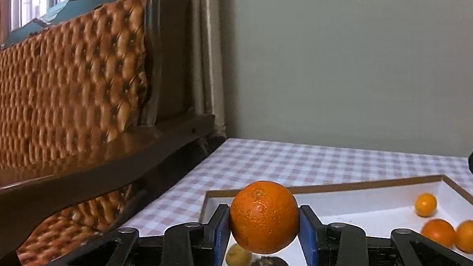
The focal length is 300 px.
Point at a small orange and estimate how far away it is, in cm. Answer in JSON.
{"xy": [263, 213], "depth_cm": 13.6}
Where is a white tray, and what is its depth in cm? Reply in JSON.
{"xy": [381, 207], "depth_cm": 37.3}
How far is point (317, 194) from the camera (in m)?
0.362
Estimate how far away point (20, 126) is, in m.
0.723
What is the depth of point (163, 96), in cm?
57.3
